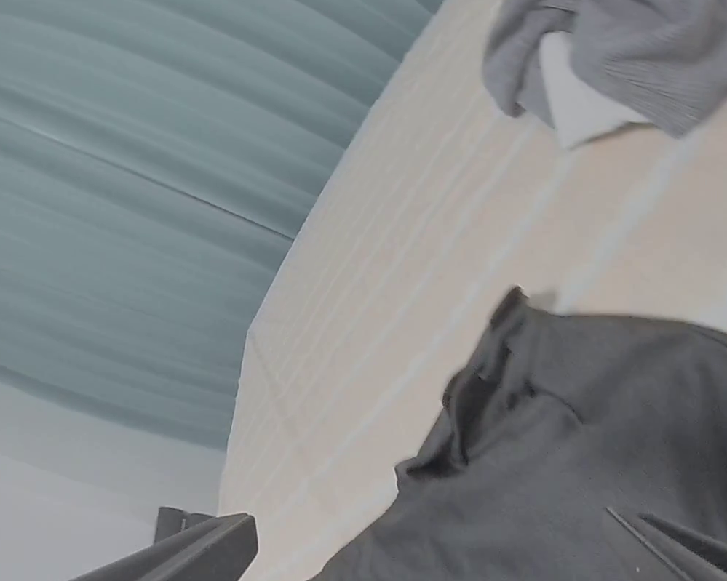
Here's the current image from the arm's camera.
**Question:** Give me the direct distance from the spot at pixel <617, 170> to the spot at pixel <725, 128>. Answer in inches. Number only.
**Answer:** 2.7

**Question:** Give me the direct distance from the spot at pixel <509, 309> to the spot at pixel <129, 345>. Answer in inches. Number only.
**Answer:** 80.9

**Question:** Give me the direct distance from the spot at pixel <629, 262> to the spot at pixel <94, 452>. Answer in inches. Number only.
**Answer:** 104.4

